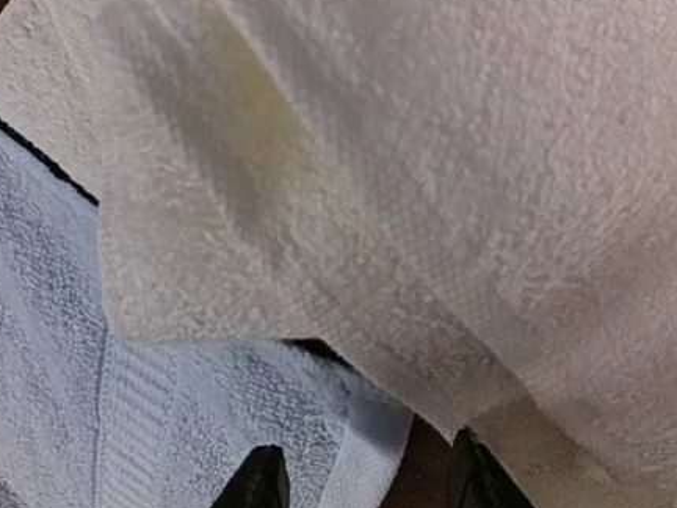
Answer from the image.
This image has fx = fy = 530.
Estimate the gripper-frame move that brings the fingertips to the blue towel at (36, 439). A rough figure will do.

left: 12 centimetres, down: 5 centimetres, forward: 4 centimetres

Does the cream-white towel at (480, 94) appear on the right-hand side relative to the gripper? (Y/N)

Y

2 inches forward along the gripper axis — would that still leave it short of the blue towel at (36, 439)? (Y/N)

N

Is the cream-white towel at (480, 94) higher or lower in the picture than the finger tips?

higher

